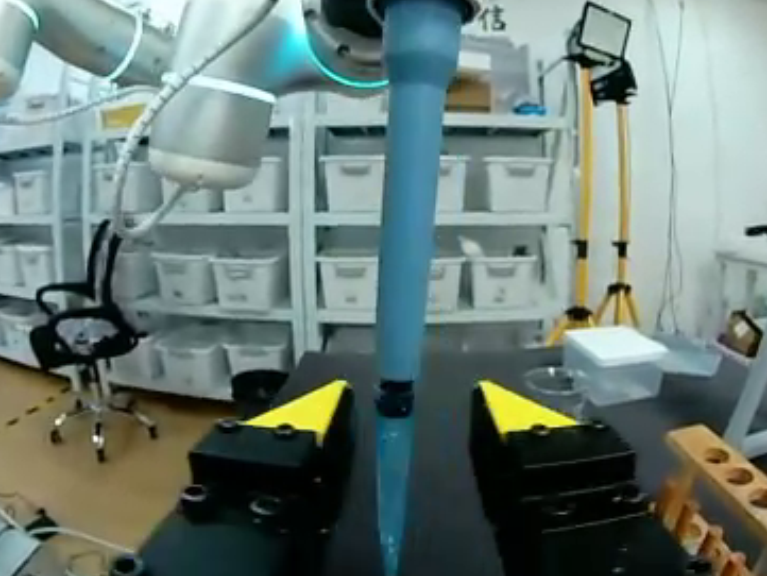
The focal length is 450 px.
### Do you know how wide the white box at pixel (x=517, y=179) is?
0.9 feet

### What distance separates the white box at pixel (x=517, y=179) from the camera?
6.1 feet

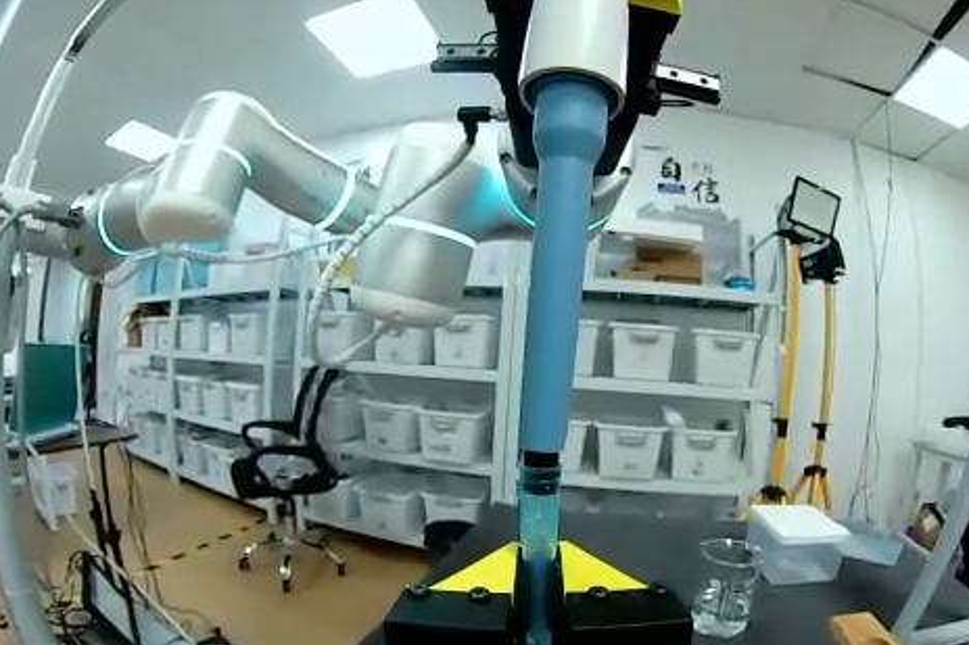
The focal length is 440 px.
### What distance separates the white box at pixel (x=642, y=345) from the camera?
5.9 feet

